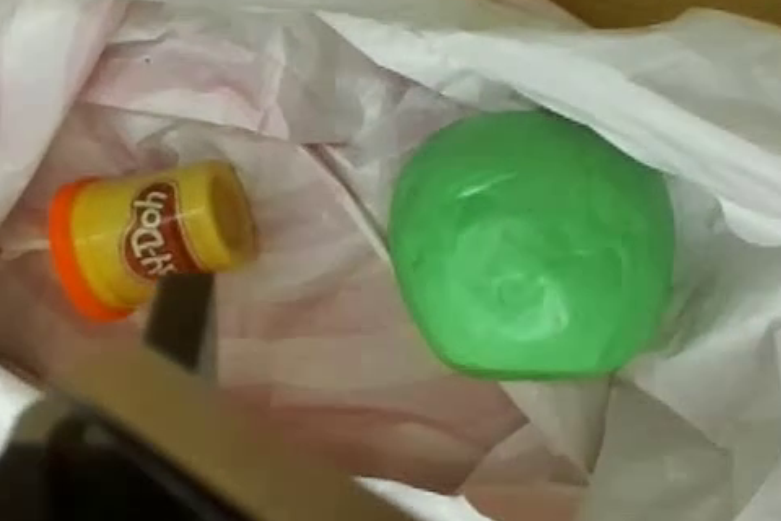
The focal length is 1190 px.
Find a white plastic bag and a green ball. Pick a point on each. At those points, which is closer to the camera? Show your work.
White plastic bag: at (139, 31), depth ≈ 38.2 cm
Green ball: at (529, 214), depth ≈ 30.5 cm
Compare the depths: 30.5 < 38.2
Answer: green ball
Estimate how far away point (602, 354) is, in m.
0.313
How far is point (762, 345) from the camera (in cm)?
32.2
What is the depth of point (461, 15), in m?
0.291
